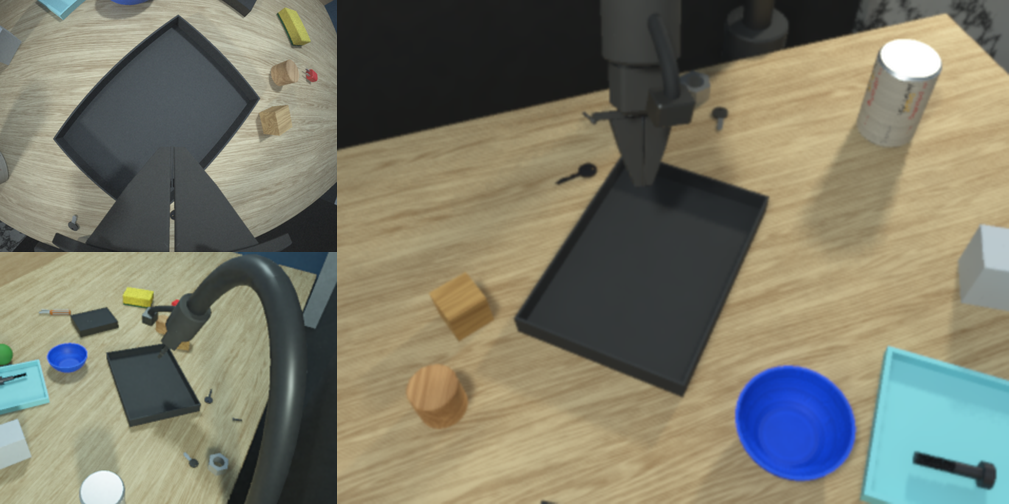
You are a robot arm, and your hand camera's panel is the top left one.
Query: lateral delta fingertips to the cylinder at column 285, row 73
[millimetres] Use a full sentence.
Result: To be in line with the cylinder at column 285, row 73, the fingertips should slide 200 millimetres right.
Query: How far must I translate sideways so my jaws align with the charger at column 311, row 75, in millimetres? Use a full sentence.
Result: Seen from the wrist camera, the charger at column 311, row 75 is offset from the fingertips by 346 millimetres right.
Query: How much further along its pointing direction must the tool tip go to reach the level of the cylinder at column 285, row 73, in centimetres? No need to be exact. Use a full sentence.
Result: In the gripper's forward direction, the gap from the tips to the cylinder at column 285, row 73 measures 13 centimetres.
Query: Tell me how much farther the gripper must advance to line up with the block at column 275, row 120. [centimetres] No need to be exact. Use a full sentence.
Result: In the pointing direction, the distance still to close between the jaws and the block at column 275, row 120 is 9 centimetres.
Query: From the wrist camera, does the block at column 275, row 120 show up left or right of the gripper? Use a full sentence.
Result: The block at column 275, row 120 lies to the gripper's right.
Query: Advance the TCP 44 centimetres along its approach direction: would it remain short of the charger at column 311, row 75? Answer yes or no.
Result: no
